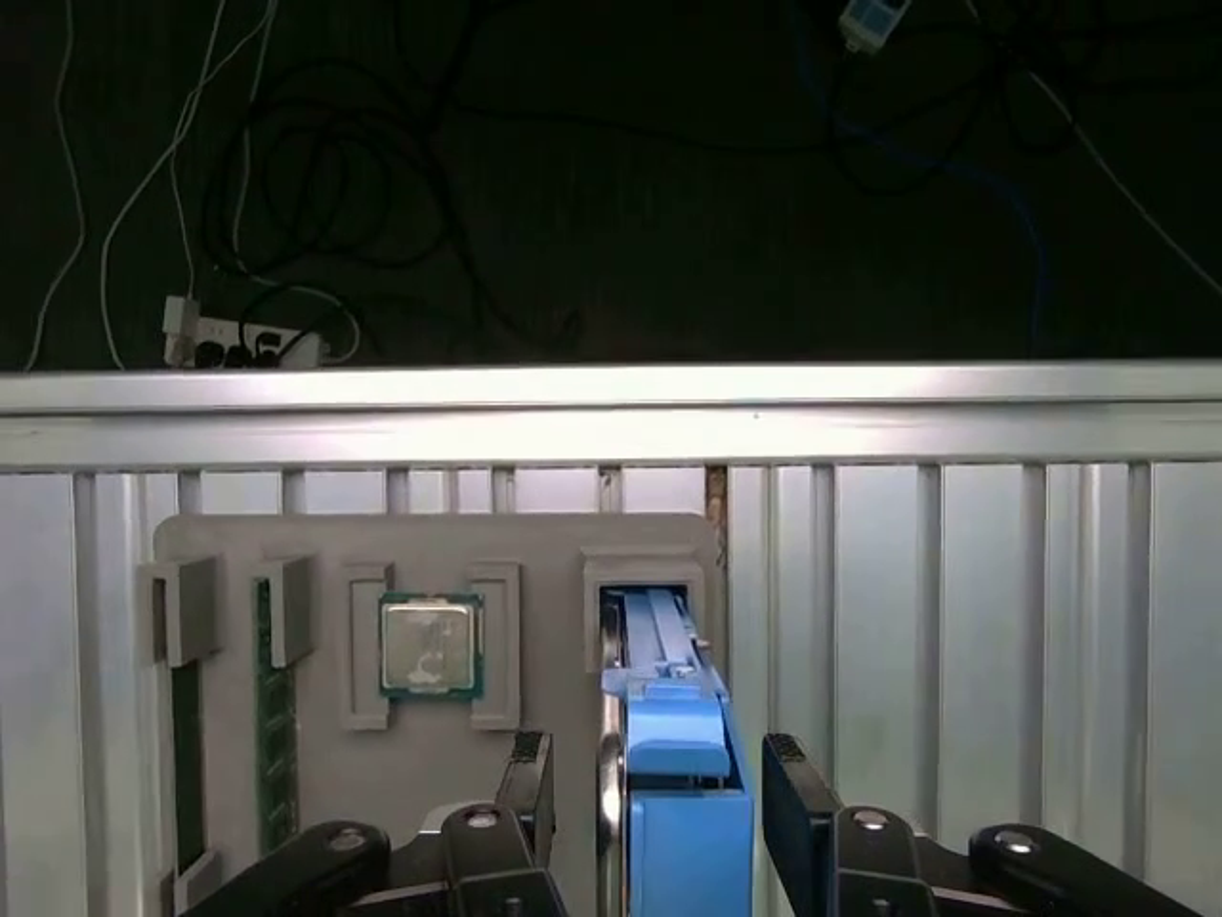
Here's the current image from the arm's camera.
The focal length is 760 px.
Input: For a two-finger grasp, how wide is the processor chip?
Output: Roughly 1.4 inches
